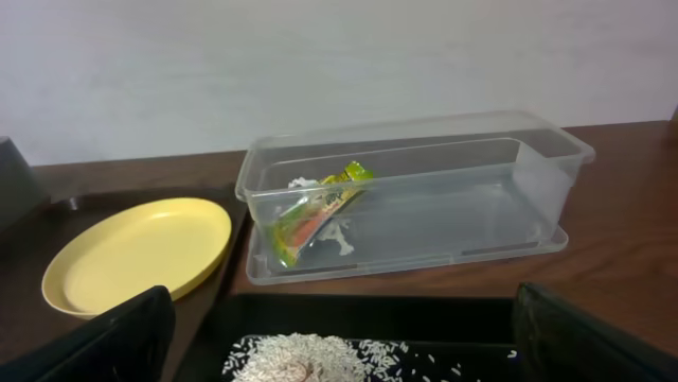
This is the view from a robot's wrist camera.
Looking at the image, is the snack wrapper situated on the gripper's left or right?
left
Left/right offset of the plate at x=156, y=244 with respect to the end effector? No need to be exact.
Roughly 211 mm to the left.
How much does the wrist need to advance for the fingertips to be even with the snack wrapper? No need to be exact.
219 mm in the pointing direction.
Estimate the distance between the camera and the plate. No need to be exact.
About 399 mm.
